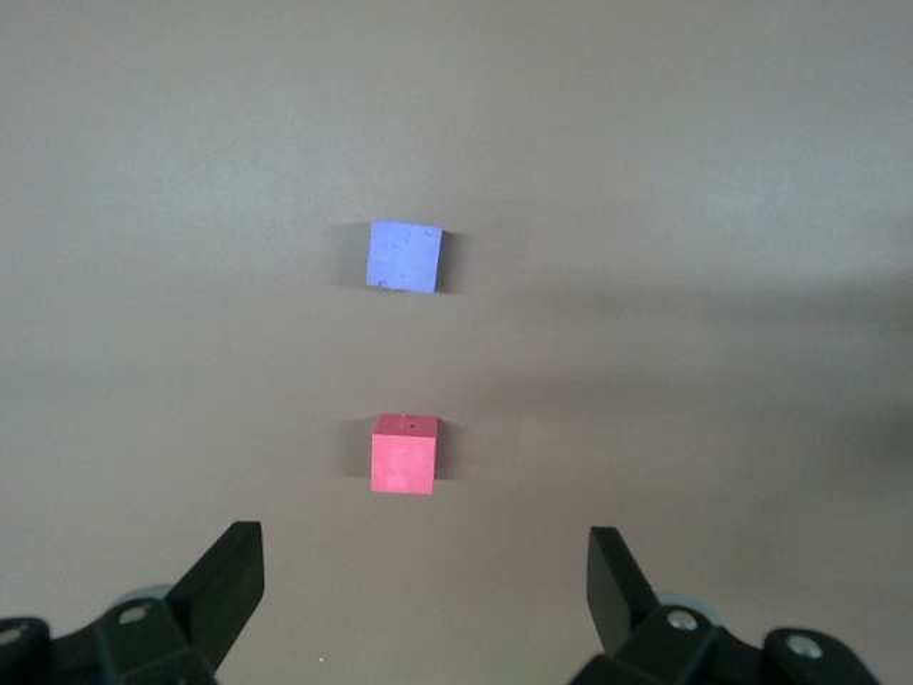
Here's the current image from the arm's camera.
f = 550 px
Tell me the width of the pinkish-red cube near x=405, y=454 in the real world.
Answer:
0.061 m
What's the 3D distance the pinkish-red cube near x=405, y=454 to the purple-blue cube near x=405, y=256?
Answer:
0.187 m
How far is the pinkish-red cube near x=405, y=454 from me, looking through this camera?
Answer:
0.529 m
